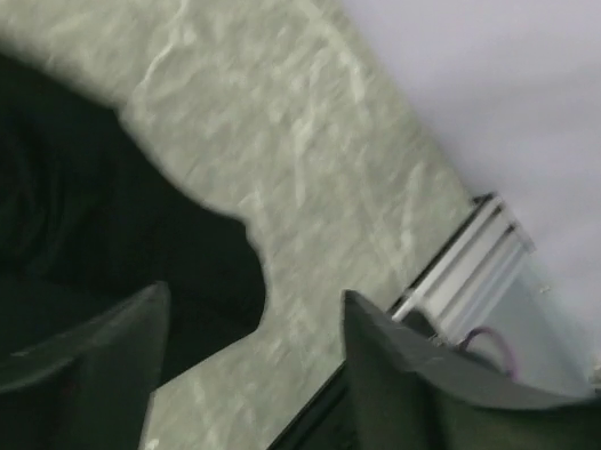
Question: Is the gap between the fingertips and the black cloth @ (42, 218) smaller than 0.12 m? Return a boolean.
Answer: false

